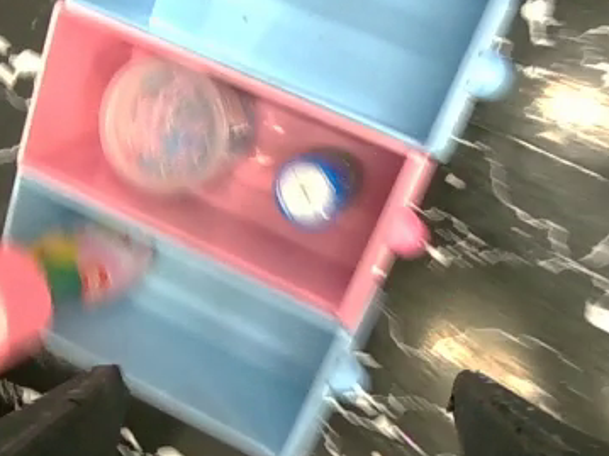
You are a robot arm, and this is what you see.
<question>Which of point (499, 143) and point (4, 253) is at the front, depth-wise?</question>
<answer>point (4, 253)</answer>
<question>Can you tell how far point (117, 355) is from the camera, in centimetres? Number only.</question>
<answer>31.5</answer>
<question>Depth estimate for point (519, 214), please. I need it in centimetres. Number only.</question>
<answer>32.1</answer>
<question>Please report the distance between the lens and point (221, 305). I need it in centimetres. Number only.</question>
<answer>36.0</answer>
